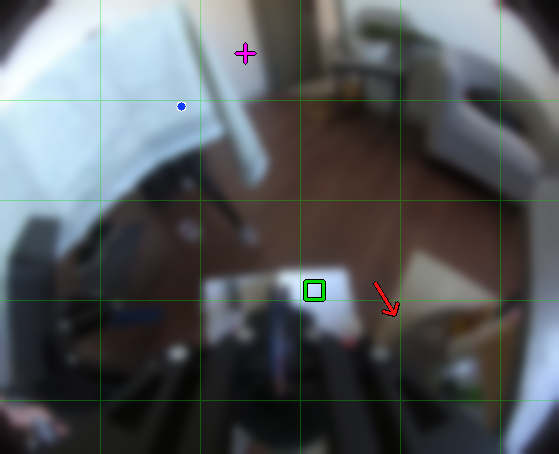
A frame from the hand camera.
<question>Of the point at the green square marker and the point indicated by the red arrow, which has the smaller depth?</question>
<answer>Measured from the camera, the closer of the point at the green square marker and the point indicated by the red arrow is the point at the green square marker.</answer>
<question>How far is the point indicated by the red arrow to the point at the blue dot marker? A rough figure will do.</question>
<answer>Between the point indicated by the red arrow and the point at the blue dot marker, the distance is 686mm.</answer>
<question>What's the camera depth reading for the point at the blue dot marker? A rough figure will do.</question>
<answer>The depth at the point at the blue dot marker is 288mm.</answer>
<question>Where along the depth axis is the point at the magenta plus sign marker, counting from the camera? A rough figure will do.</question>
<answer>The point at the magenta plus sign marker sits 1459mm from the camera.</answer>
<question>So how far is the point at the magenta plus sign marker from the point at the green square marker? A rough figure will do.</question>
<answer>The straight-line distance between the point at the magenta plus sign marker and the point at the green square marker is 2101mm.</answer>
